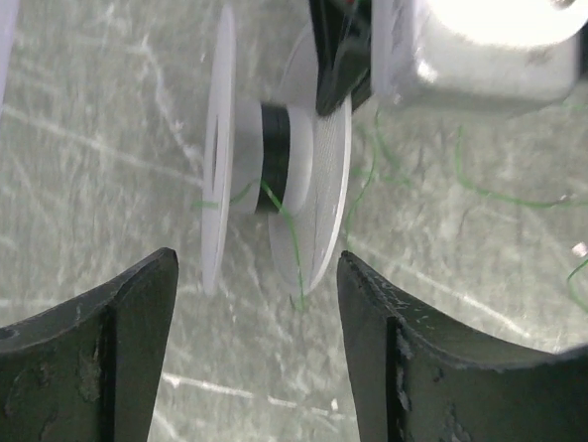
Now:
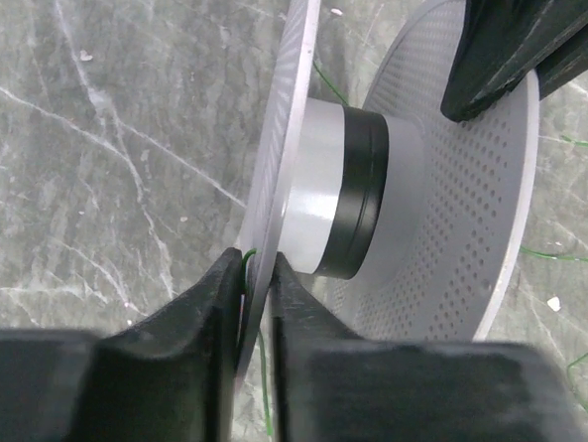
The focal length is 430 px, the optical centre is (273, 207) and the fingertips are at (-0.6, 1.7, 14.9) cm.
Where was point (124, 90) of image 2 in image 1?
[206, 142]
